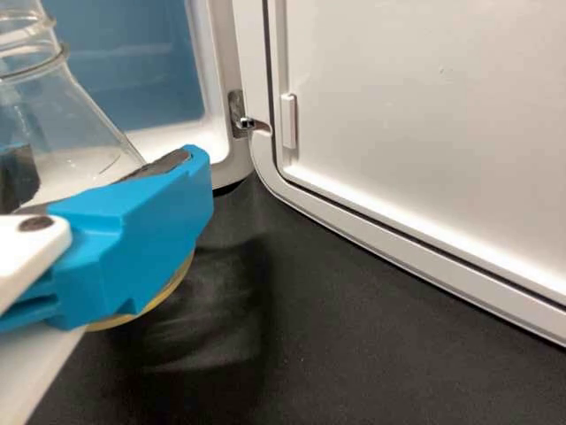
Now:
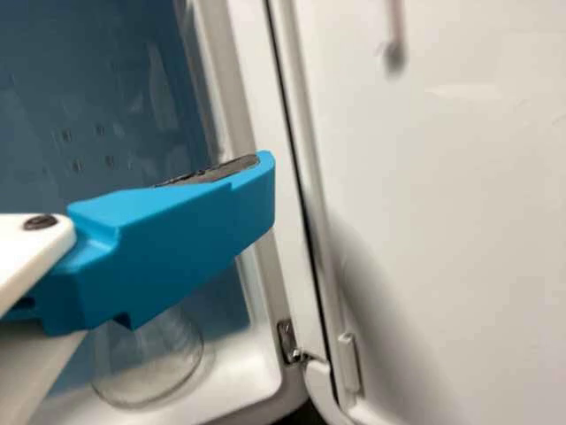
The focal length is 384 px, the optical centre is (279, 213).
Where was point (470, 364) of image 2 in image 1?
[387, 101]
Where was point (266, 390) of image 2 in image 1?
[217, 157]
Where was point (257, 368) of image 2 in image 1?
[209, 145]
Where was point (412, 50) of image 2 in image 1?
out of view
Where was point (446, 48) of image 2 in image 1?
out of view
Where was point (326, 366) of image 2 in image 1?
[269, 131]
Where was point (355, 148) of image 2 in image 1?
out of view
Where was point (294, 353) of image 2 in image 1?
[242, 119]
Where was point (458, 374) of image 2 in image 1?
[376, 114]
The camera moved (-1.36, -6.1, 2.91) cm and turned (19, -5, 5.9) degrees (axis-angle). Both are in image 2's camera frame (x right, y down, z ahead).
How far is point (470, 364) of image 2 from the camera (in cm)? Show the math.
Match in image 1: (387, 101)
Lens distortion: small
Without the rotation = (387, 101) rotated by (-19, 5, -5.9) degrees = (413, 218)
Disparity in y = 218 - 364 = -146 px
Pixels from centre = 218 - 213 = 5 px
Depth = (focal length * move down - pixels from centre * move ahead) / disparity = (384 * (-6.1) - 5 * 2.91) / (-146) = (-2342.4 - 14.55) / (-146) = -2356.95 / (-146) = 16.1 cm
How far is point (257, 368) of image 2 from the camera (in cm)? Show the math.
Match in image 1: (209, 145)
Lens distortion: small
Without the rotation = (209, 145) rotated by (-19, 5, -5.9) degrees = (243, 279)
Disparity in y = 279 - 368 = -89 px
Pixels from centre = 279 - 213 = 66 px
Depth = (focal length * move down - pixels from centre * move ahead) / disparity = (384 * (-6.1) - 66 * 2.91) / (-89) = (-2342.4 - 192.06) / (-89) = -2534.46 / (-89) = 28.5 cm
